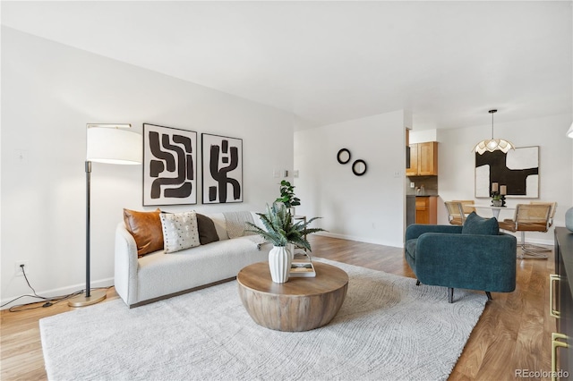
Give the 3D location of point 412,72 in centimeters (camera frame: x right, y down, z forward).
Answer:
(157, -147, 339)

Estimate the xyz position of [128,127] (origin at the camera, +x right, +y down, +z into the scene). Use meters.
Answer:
(-1.70, -0.68, 2.92)

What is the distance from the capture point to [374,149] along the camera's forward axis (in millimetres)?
5348

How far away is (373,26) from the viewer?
2443 millimetres

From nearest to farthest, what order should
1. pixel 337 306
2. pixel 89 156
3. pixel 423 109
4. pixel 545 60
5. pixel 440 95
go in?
1. pixel 337 306
2. pixel 89 156
3. pixel 545 60
4. pixel 440 95
5. pixel 423 109

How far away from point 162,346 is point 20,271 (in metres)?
1.81

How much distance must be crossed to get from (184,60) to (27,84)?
58.1 inches

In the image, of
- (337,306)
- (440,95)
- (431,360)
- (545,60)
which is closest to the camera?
(431,360)

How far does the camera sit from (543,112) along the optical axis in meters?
4.97

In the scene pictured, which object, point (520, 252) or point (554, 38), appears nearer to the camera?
point (554, 38)

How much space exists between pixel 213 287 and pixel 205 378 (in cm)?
145

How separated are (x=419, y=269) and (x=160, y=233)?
2615 millimetres

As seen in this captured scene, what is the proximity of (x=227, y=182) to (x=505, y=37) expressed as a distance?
3607 millimetres

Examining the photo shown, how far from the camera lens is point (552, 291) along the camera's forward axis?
1.58 m

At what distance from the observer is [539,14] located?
2271 millimetres

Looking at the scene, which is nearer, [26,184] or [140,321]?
[140,321]

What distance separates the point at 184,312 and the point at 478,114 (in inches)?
231

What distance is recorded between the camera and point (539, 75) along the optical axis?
3.41 meters

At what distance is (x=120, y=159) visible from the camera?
8.38ft

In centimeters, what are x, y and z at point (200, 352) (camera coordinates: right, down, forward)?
(-55, 104, 174)

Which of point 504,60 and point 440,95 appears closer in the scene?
point 504,60

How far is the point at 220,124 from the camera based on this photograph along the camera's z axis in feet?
13.4

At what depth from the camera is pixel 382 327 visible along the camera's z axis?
2.04m
